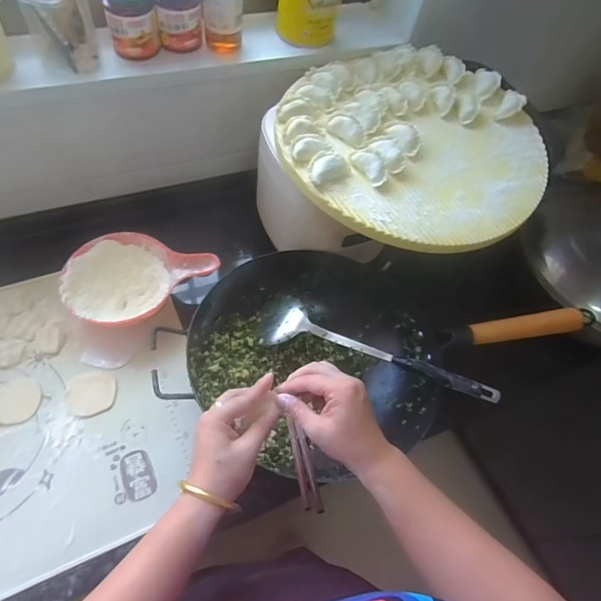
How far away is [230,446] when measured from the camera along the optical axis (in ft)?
1.069

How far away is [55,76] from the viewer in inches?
22.58

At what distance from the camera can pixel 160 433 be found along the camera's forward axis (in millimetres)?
525

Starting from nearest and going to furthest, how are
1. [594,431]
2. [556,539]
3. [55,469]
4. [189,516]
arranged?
[189,516] → [55,469] → [594,431] → [556,539]

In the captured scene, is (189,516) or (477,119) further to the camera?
(477,119)

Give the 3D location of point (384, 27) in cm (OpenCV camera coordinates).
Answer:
(14.5, -47.6, 74.7)

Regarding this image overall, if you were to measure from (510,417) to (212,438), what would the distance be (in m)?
1.025

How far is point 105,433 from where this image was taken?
512 millimetres

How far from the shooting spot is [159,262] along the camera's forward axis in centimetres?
63.3

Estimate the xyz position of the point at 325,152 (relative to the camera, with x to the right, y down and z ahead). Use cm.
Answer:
(3.2, -19.5, 54.5)

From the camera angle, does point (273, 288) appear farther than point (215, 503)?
Yes

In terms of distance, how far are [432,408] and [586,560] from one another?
0.901m

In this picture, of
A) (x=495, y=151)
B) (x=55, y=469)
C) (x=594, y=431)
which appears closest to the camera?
(x=55, y=469)

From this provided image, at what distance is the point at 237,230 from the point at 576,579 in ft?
4.393

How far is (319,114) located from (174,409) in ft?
1.603

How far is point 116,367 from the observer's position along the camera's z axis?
1.856 ft

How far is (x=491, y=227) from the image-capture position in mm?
554

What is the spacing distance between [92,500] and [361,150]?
0.588m

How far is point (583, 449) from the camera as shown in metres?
0.936

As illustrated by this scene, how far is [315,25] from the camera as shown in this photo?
658 mm

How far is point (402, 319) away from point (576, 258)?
1.024ft

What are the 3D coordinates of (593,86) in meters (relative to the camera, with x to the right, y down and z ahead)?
(0.665, -0.483, 0.991)

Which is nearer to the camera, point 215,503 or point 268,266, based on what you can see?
point 215,503
